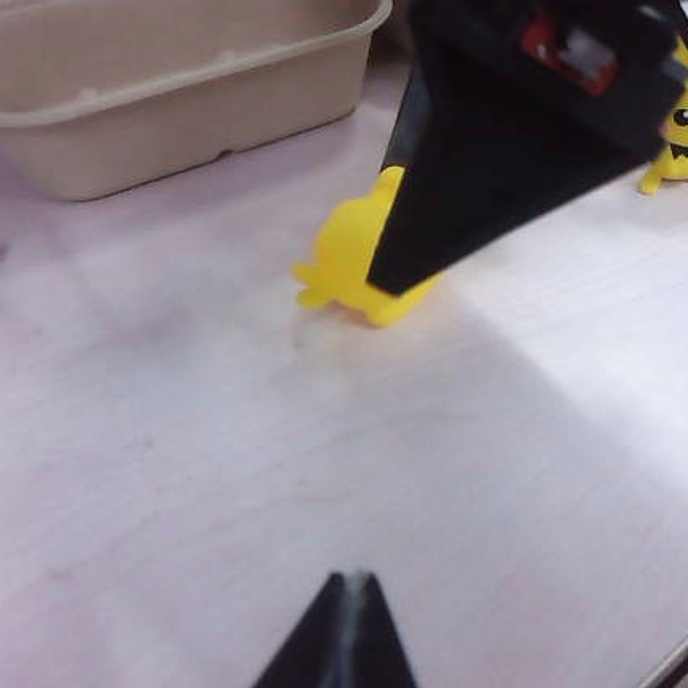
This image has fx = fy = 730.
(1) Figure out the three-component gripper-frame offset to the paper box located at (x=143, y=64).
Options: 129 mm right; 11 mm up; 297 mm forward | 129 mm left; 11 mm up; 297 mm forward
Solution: 129 mm left; 11 mm up; 297 mm forward
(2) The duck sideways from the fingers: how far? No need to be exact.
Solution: 18 mm left.
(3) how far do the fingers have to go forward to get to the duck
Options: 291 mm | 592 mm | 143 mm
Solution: 143 mm
